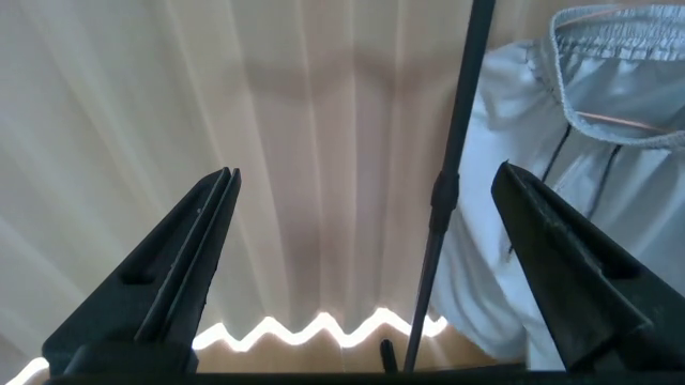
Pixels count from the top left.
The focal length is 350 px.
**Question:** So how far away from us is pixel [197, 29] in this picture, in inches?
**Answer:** Seen from the camera, pixel [197, 29] lies at a depth of 18.8 inches.

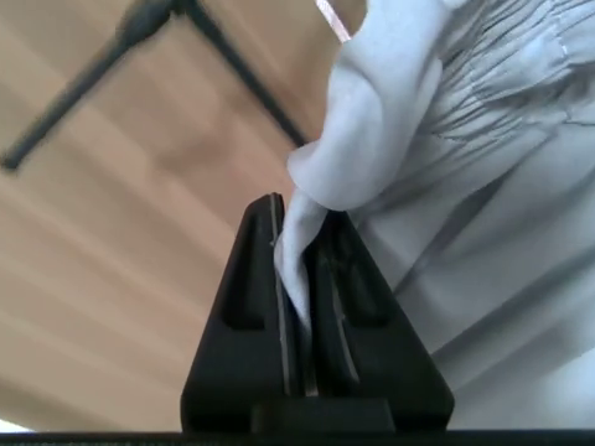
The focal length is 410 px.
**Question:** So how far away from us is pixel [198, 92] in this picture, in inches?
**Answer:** Seen from the camera, pixel [198, 92] lies at a depth of 24.2 inches.

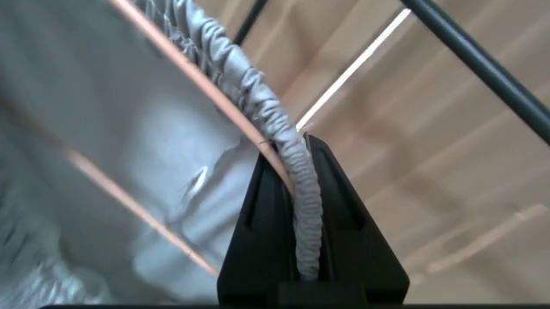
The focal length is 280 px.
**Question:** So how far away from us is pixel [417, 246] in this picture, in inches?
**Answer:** Seen from the camera, pixel [417, 246] lies at a depth of 26.0 inches.

